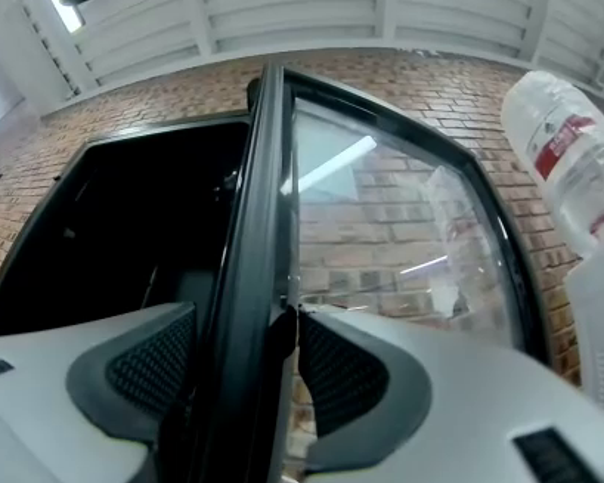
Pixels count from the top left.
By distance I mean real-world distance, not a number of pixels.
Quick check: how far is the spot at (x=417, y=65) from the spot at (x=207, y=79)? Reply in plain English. 1.297 metres or so.
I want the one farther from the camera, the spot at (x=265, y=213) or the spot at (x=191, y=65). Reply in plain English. That's the spot at (x=191, y=65).
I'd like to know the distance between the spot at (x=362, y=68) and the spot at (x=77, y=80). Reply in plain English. Estimated: 2.787 metres.
